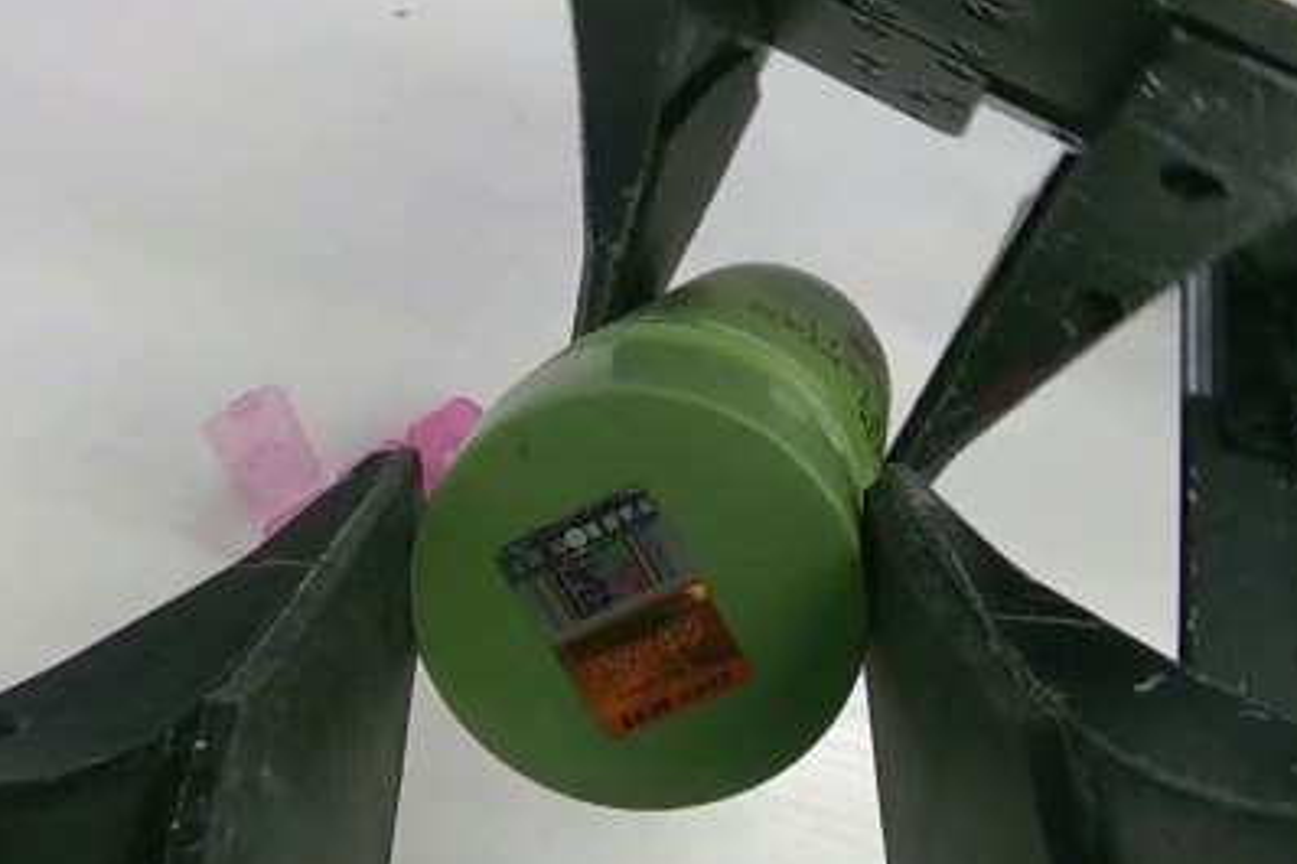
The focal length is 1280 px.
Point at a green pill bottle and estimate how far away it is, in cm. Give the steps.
Pixel: (637, 578)
Edges: (429, 509), (857, 552)
Size in the image = sqrt((857 - 429)^2 + (552 - 509)^2) = 430 px
Real size ≈ 4.5 cm
Distance from the camera = focal length * real size / size in the image = 1280 * 4.5 / 430 = 13.4 cm
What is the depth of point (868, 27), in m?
0.20
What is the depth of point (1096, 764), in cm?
6.9
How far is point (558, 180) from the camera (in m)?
0.54
